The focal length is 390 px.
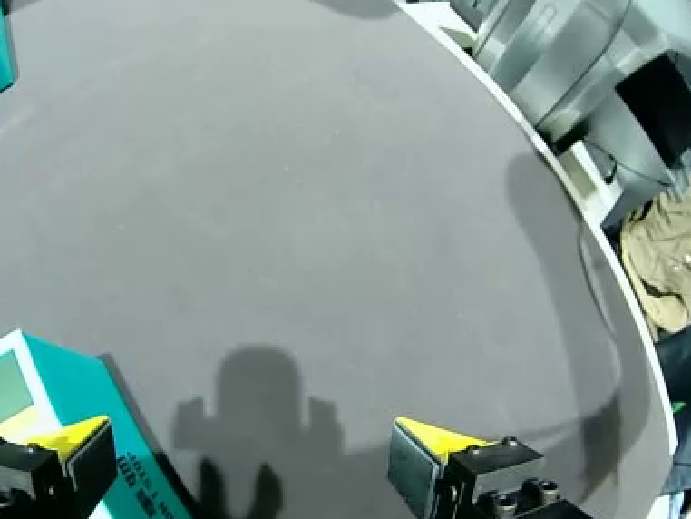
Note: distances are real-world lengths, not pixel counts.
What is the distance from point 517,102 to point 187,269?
823mm

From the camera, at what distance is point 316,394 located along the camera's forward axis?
12.08 inches

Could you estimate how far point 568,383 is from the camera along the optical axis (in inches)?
15.40

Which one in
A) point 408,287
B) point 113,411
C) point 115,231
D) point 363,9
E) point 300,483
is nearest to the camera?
point 113,411

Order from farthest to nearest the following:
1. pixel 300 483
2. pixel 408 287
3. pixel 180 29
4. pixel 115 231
1. pixel 180 29
2. pixel 408 287
3. pixel 115 231
4. pixel 300 483

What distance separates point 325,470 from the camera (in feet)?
0.939

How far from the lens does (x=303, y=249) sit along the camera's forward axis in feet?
1.146

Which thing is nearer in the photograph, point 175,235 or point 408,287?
point 175,235

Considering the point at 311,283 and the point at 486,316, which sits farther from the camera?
the point at 486,316

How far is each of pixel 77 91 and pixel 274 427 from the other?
1.421ft

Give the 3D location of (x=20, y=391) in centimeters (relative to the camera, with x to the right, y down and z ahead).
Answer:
(-22.2, 9.0, 18.4)

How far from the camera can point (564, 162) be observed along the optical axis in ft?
2.971

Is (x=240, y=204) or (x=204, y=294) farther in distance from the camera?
(x=240, y=204)

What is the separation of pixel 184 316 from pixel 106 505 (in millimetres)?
186

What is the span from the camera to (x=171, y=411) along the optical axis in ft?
0.876

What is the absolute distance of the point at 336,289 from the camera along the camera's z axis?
345 mm

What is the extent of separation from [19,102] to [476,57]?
38.53 inches

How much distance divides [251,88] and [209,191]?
0.150m

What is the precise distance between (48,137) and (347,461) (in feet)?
1.486

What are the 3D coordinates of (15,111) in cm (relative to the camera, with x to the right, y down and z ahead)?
(-38.6, -19.5, 31.2)

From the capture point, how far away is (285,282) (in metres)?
0.333

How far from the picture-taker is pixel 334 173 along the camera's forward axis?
0.389 metres

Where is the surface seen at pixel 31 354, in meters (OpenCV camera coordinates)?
(-0.155, 0.046, 0.140)
